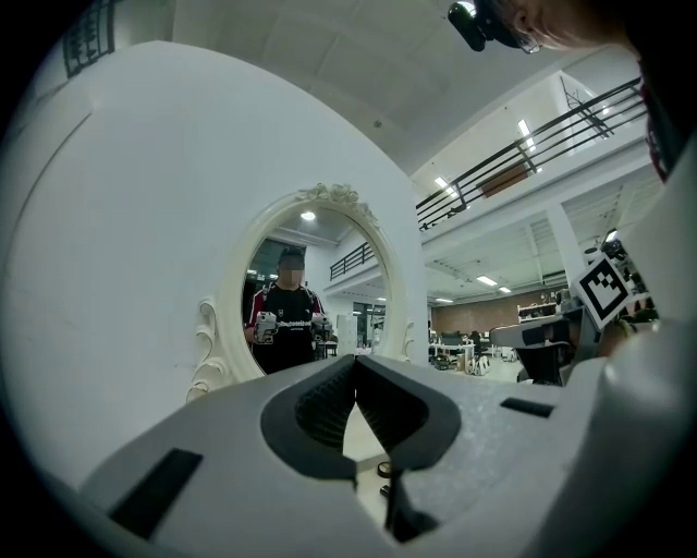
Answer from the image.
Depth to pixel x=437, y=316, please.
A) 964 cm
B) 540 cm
B) 540 cm
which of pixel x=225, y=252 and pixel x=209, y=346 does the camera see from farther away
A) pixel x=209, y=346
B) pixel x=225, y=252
B) pixel x=225, y=252
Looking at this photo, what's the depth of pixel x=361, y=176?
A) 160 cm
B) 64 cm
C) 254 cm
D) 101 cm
B) 64 cm
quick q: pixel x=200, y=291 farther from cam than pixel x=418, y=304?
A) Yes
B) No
B) No
